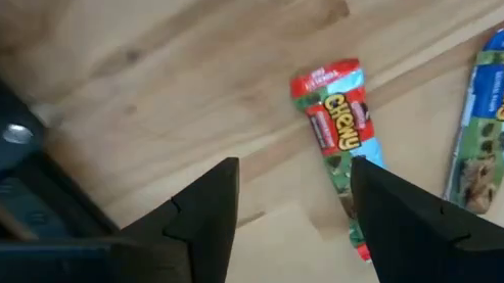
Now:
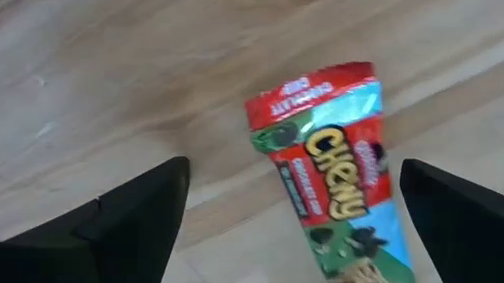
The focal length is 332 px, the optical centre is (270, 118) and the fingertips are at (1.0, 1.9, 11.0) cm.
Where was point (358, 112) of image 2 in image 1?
[352, 85]
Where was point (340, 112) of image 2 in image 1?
[343, 86]
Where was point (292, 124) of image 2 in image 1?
[317, 93]
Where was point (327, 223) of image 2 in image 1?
[338, 152]
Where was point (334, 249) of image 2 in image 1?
[342, 172]
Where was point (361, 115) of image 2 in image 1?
[354, 87]
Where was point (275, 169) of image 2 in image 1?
[307, 121]
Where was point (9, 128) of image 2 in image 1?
[161, 101]
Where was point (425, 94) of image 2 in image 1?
[390, 78]
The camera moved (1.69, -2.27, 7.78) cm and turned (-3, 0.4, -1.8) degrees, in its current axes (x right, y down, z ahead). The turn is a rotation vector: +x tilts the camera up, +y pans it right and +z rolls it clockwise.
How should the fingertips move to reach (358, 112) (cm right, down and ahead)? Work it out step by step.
Same point in image 1: (352, 85)
Lens distortion: small
Corrected for the turn = (352, 85) rotated by (3, -0.4, 1.8) degrees = (351, 70)
Shift in y = 70 - 112 = -42 px
Pixels from centre = 70 - 118 = -48 px
Depth = (focal length · move down - pixels from centre · move ahead) / shift = (332 · (-2.27) - (-48) · 7.78) / (-42) = (-753.64 - (-373.44)) / (-42) = -380.2 / (-42) = 9.1 cm
Right of the camera = (x - centre x) · depth / focal length = (358 - 270) · 9.1 / 332 = 2.4 cm
Down from the camera = (y - centre y) · depth / focal length = (112 - 118) · 9.1 / 332 = -0.2 cm
Offset = (right, down, depth) - fingertips = (2.4, -0.2, 9.1) - (1.0, 1.9, 11.0) = (1.4, -2.1, -1.9) cm
If I closed now, would that point be between the fingertips? no
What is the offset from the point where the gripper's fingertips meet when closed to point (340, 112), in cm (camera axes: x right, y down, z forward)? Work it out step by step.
Same point in image 1: (343, 86)
Lens distortion: small
Corrected for the turn = (343, 86) rotated by (3, -0.4, 1.8) degrees = (342, 71)
Shift in y = 71 - 112 = -41 px
Pixels from centre = 71 - 118 = -47 px
Depth = (focal length · move down - pixels from centre · move ahead) / shift = (332 · (-2.27) - (-47) · 7.78) / (-41) = (-753.64 - (-365.66)) / (-41) = -387.98 / (-41) = 9.5 cm
Right of the camera = (x - centre x) · depth / focal length = (340 - 270) · 9.5 / 332 = 2.0 cm
Down from the camera = (y - centre y) · depth / focal length = (112 - 118) · 9.5 / 332 = -0.2 cm
Offset = (right, down, depth) - fingertips = (2.0, -0.2, 9.5) - (1.0, 1.9, 11.0) = (1.0, -2.1, -1.5) cm
If I closed now, would that point be between the fingertips? no
